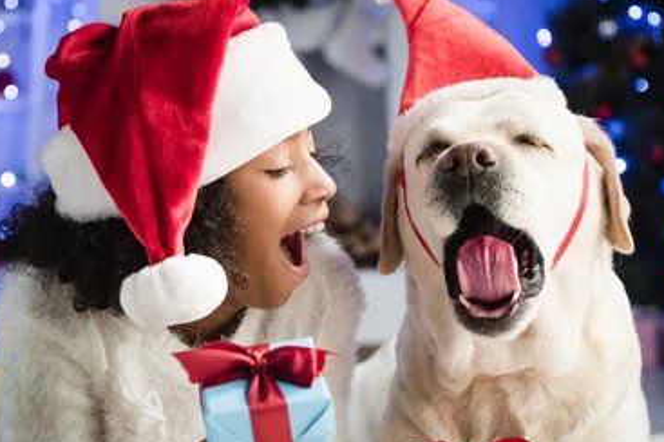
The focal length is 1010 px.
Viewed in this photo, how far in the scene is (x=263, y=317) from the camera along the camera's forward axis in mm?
1532

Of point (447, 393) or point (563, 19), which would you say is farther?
point (563, 19)

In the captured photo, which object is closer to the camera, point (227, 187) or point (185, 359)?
point (185, 359)

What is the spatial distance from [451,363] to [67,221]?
58 cm

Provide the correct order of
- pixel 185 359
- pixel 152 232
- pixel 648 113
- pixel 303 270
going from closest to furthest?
pixel 185 359
pixel 152 232
pixel 303 270
pixel 648 113

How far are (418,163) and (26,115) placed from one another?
445 centimetres

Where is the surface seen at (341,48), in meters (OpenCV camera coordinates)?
(0.05, -0.88, 5.12)

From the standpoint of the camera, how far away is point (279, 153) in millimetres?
1439

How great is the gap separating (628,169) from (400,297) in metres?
1.19

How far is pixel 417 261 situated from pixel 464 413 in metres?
0.22

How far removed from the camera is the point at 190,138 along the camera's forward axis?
4.11 ft

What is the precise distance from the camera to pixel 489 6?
513 cm

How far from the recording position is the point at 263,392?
3.36 feet

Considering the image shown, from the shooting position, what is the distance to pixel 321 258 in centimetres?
164

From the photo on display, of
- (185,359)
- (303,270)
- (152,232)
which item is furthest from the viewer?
(303,270)

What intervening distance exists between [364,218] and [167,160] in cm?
389

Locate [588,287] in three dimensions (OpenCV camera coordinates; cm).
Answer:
(36, 9, 143)

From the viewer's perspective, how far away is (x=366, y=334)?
4934 millimetres

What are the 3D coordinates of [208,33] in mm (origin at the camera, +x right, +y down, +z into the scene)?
(-158, -240, 1285)

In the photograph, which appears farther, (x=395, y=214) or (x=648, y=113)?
(x=648, y=113)

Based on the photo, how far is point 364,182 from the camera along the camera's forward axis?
5254 mm

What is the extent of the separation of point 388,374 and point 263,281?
0.83m

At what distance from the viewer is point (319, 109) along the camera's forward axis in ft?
4.95
